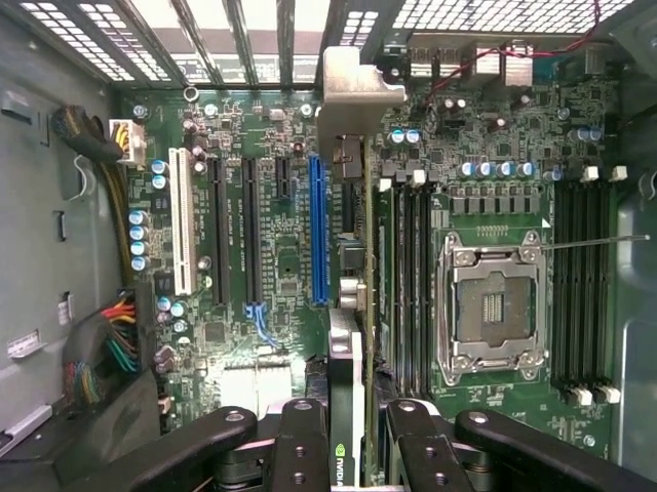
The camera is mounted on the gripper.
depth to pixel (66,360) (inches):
7.1
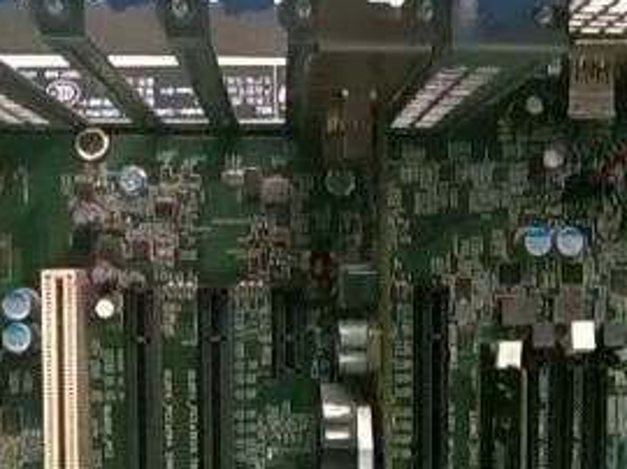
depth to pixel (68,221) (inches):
10.3
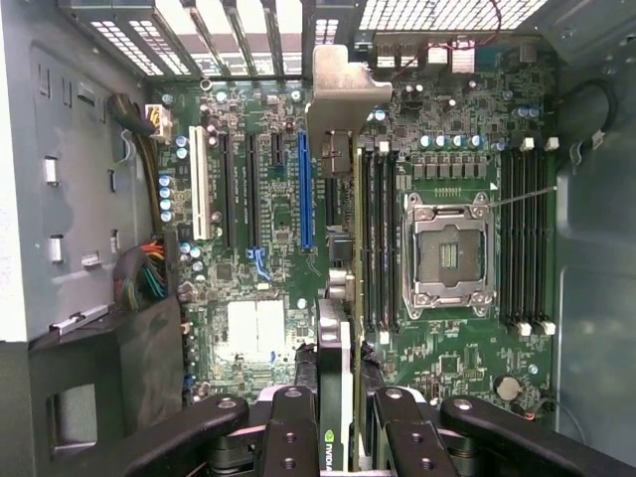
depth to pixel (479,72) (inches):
12.2
